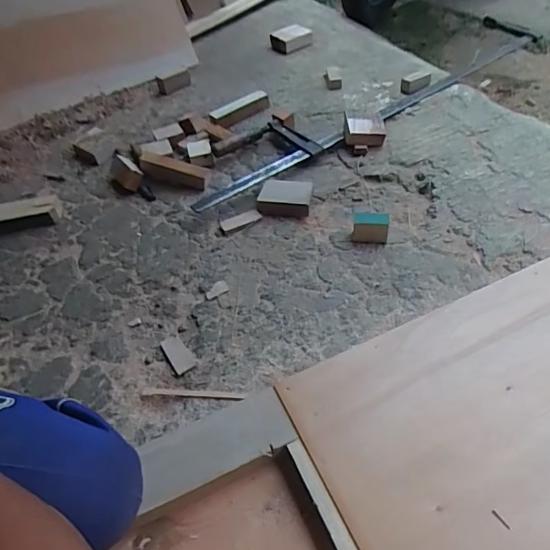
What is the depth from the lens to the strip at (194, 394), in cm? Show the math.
Edges: (142, 391), (246, 396)
Actual span parallel to the image plane ≈ 14.5 cm
Apparent span = √((246 - 142)² + (396 - 391)²) = 104 px
Focal length ≈ 470 px
Distance = focal length × actual span / apparent span = 470 × 14.5 / 104 = 65.5 cm
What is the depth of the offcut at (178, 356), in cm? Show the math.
Edges: (168, 336), (188, 371)
Actual span parallel to the image plane ≈ 5.9 cm
Apparent span = √((188 - 168)² + (371 - 336)²) = 40 px
Distance = focal length × actual span / apparent span = 470 × 5.9 / 40 = 69.3 cm
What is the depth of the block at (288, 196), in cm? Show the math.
Edges: (256, 199), (311, 199)
Actual span parallel to the image plane ≈ 10.3 cm
Apparent span = 311 - 256 = 55 px
Distance = focal length × actual span / apparent span = 470 × 10.3 / 55 = 88.0 cm
